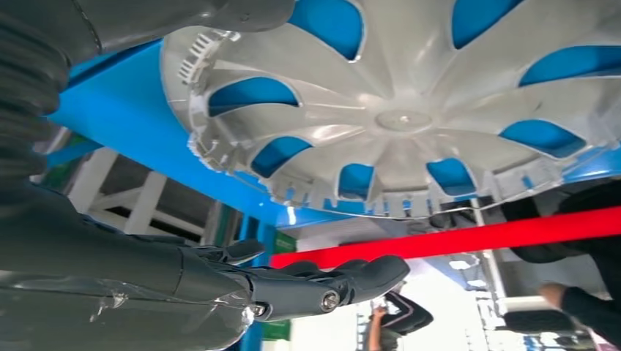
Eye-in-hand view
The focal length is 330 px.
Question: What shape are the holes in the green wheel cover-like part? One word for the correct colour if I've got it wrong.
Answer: Grey

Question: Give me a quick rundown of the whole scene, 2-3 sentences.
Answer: A dark grey robotic hand reaches in from the left, below a large round grey plastic part with spoke-like openings, set against a blue surface. A red bar crosses the right side of the view. Behind it is a bright indoor space with people partly visible.

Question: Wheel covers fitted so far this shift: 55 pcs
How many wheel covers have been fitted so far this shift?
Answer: 55 pcs

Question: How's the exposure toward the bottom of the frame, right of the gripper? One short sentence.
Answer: It's overexposed, with the bright floor area washed out to white.

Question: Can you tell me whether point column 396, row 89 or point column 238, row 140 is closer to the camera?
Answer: point column 396, row 89

